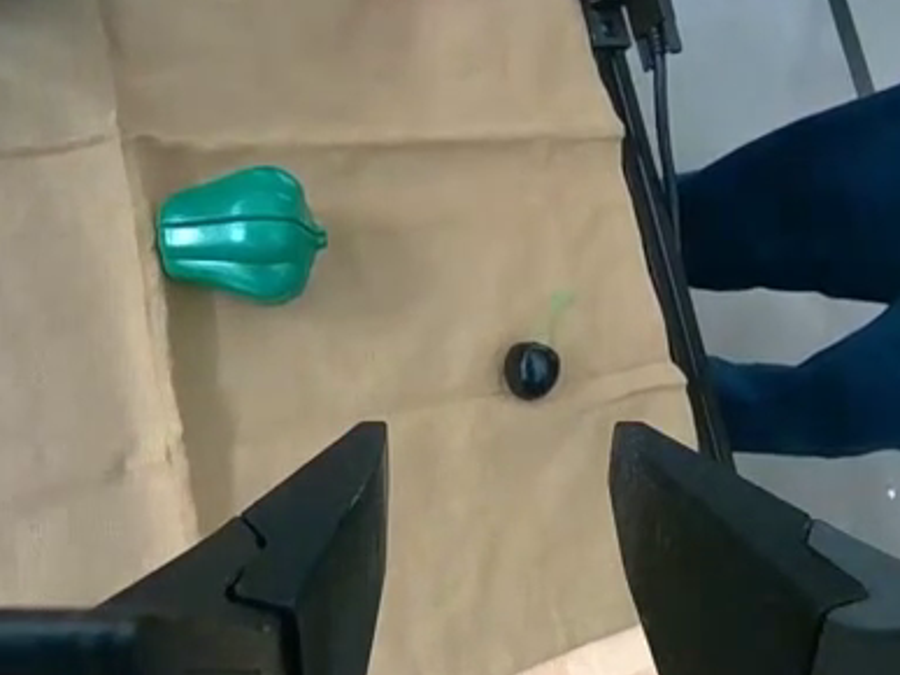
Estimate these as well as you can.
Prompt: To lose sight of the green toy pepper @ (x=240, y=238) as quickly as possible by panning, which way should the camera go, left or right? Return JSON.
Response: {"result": "right"}

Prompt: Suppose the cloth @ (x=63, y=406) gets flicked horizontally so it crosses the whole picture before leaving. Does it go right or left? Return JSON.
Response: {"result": "right"}

